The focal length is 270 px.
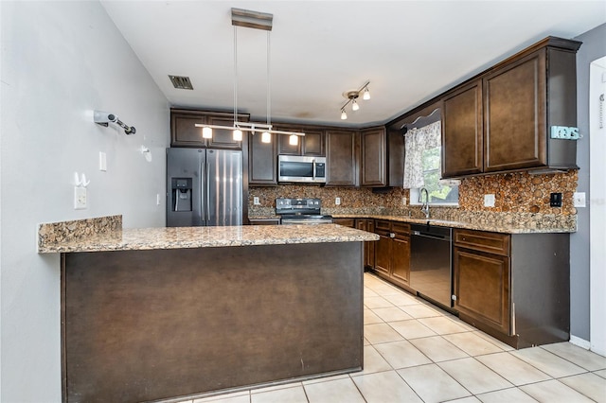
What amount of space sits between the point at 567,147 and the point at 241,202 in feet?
10.7

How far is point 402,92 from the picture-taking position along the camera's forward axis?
129 inches

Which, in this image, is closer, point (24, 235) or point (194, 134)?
point (24, 235)

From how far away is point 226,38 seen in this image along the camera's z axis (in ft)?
7.16

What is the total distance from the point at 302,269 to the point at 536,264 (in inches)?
76.5

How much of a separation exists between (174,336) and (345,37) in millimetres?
2409

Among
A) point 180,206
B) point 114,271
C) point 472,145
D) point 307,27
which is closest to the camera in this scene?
point 114,271

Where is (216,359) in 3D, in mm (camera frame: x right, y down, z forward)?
(-516, 938, 1627)

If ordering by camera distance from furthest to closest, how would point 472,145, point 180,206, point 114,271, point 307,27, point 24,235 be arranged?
point 180,206
point 472,145
point 307,27
point 114,271
point 24,235

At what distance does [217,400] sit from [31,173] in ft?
4.91

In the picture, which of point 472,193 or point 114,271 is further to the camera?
point 472,193

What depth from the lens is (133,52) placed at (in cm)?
236

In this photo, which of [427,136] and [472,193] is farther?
[427,136]

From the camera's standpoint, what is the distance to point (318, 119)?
443 cm

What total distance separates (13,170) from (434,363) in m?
2.60

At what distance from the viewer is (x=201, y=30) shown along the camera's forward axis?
2.09 m

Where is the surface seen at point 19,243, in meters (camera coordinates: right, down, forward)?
(-1.18, 0.18, 1.14)

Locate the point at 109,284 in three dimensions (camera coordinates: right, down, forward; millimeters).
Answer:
(-1060, 454, 1497)

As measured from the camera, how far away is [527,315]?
217cm

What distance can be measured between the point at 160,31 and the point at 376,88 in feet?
7.26

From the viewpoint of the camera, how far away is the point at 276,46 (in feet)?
7.55

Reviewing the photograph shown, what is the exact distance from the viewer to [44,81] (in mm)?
1277

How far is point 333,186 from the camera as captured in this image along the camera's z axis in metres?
4.76
